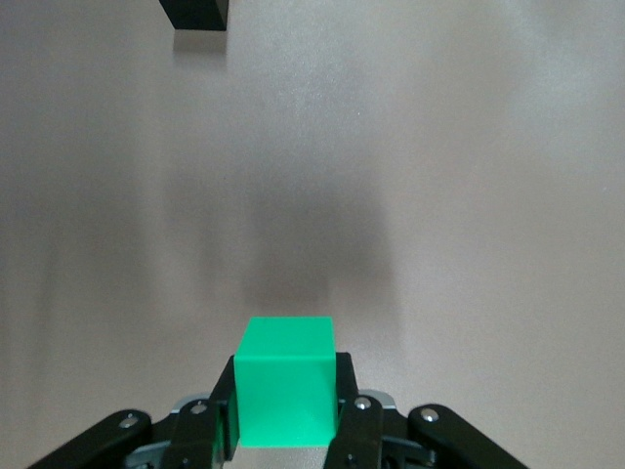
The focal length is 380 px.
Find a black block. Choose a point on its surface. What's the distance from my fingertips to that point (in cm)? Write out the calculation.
Where the fingertips would meet: pixel (290, 373), depth ≈ 16.4 cm
Black block: pixel (200, 15), depth ≈ 23.1 cm
Ahead = object depth - fingertip depth = 23.1 - 16.4 = 6.7 cm
Right of the fingertips ≈ -6.0 cm
Down from the fingertips ≈ -19.6 cm
Straight-line distance = sqrt(ahead^2 + right^2 + down^2) = sqrt(6.7^2 + (-6.0)^2 + (-19.6)^2) = 21.6 cm
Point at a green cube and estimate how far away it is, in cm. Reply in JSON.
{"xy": [285, 359], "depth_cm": 12.5}
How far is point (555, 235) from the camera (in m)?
0.230
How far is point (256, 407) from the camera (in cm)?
12.5
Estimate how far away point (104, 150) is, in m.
0.237
